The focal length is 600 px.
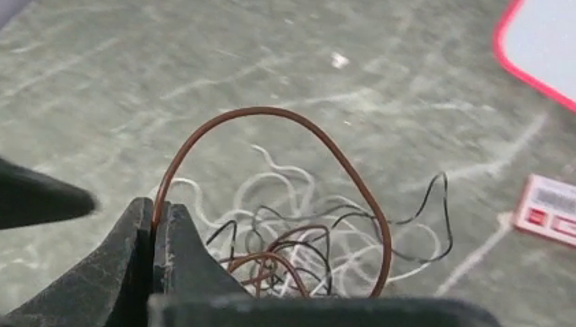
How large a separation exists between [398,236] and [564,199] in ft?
0.350

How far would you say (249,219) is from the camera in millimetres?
476

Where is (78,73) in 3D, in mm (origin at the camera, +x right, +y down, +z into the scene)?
(-210, -91, 569)

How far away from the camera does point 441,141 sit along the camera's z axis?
1.529 ft

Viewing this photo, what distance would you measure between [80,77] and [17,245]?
17.5 cm

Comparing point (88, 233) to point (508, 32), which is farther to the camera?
point (88, 233)

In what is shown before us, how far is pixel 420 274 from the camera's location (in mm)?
436

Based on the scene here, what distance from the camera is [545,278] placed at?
42.0 cm

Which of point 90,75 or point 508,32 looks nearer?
point 508,32

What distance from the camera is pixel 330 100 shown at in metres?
0.498

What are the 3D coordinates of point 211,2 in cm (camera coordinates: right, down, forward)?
(-7.4, -15.5, 56.1)

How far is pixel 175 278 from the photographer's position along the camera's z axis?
0.293 ft

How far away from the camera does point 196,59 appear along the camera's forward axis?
542 mm

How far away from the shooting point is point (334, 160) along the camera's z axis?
0.479 m

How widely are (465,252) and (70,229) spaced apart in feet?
1.052

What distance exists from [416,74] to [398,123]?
0.144 ft

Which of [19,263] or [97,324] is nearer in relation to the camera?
[97,324]

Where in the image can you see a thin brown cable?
(342,160)
